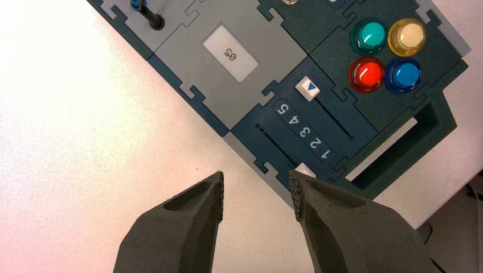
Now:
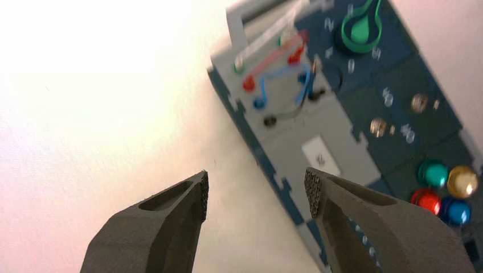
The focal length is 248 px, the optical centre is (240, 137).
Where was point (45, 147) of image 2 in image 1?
[17, 179]
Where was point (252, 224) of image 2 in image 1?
[247, 227]
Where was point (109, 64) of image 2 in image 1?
[61, 78]
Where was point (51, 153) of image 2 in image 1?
[25, 184]
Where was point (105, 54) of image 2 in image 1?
[54, 68]
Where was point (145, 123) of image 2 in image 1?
[115, 139]
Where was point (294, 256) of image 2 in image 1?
[295, 253]
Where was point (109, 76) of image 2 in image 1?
[64, 92]
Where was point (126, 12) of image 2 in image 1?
[65, 12]
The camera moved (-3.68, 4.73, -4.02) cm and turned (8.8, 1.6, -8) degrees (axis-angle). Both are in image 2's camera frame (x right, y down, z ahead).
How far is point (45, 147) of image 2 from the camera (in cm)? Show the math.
Match in image 1: (17, 179)
Lens distortion: small
With the camera's turn undone = (17, 179) rotated by (-8.8, -1.6, 8) degrees = (-9, 187)
Parallax in x = -9 - 45 = -54 px
Pixels from centre = -9 - 240 = -249 px
Depth = (focal length * move right - pixels from centre * move ahead) / parallax = (248 * (-3.68) - (-249) * (-4.02)) / (-54) = (-912.64 - 1000.98) / (-54) = -1913.62 / (-54) = 35.4 cm
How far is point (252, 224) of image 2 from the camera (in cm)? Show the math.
Match in image 1: (247, 227)
Lens distortion: small
With the camera's turn undone = (247, 227) rotated by (-8.8, -1.6, 8) degrees = (224, 273)
Parallax in y = 273 - 224 = 49 px
Pixels from centre = 273 - 137 = 136 px
Depth = (focal length * move down - pixels from centre * move ahead) / parallax = (248 * 4.73 - 136 * (-4.02)) / 49 = (1173.04 - (-546.72)) / 49 = 1719.76 / 49 = 35.1 cm
